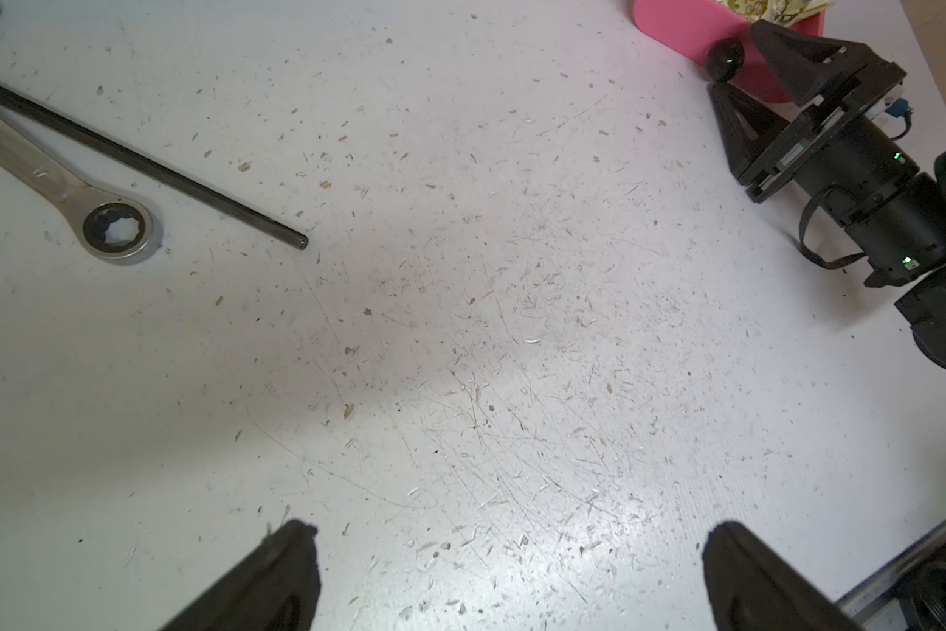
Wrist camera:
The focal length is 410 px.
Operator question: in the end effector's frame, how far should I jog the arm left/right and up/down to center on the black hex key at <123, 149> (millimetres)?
Left 212 mm / up 61 mm
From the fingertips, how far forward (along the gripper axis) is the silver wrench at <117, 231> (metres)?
Approx. 0.151 m
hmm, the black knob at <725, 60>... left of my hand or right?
Right
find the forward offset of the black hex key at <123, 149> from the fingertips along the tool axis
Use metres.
Approx. 0.170 m
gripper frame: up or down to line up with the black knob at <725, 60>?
Up
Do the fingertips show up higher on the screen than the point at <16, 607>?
Yes
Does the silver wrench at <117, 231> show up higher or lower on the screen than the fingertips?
Higher
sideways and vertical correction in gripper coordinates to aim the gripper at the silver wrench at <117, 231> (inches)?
Left 8.4 in / up 1.0 in
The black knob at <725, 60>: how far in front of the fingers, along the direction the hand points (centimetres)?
Approx. 33.5 cm
